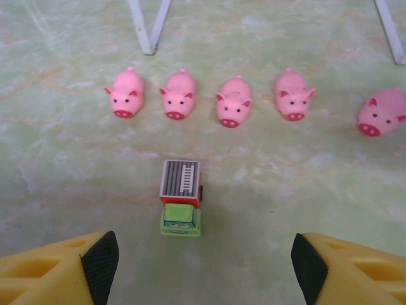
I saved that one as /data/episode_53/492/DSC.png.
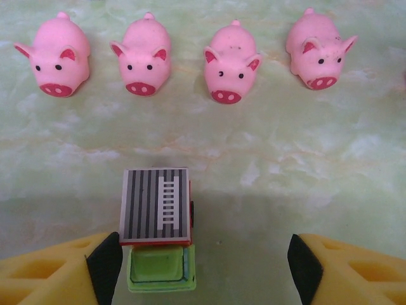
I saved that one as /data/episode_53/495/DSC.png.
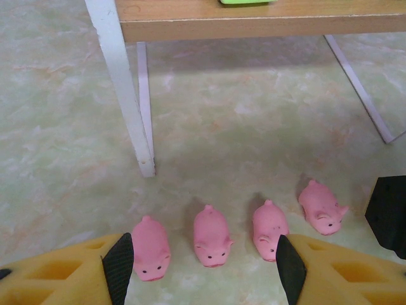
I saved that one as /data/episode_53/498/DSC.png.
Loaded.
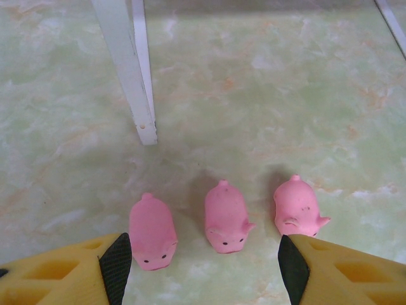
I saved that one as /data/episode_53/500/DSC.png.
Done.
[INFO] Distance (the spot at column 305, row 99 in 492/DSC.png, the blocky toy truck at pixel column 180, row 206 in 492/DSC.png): 15 centimeters
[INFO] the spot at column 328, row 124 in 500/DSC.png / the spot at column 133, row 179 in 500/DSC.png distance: 18 centimeters
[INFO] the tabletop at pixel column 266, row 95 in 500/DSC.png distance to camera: 23 centimeters
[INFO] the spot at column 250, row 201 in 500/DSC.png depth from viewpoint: 20 centimeters
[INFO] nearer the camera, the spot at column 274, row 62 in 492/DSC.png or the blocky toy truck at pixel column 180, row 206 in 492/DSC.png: the blocky toy truck at pixel column 180, row 206 in 492/DSC.png
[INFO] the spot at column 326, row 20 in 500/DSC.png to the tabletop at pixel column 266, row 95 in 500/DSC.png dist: 13 centimeters
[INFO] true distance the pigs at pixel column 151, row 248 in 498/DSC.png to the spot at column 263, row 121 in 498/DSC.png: 19 centimeters
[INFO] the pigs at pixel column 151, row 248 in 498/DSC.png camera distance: 19 centimeters
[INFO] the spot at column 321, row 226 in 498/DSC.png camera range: 22 centimeters
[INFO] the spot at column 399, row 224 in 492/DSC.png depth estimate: 19 centimeters
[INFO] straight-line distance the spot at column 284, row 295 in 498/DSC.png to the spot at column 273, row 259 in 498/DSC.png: 3 centimeters
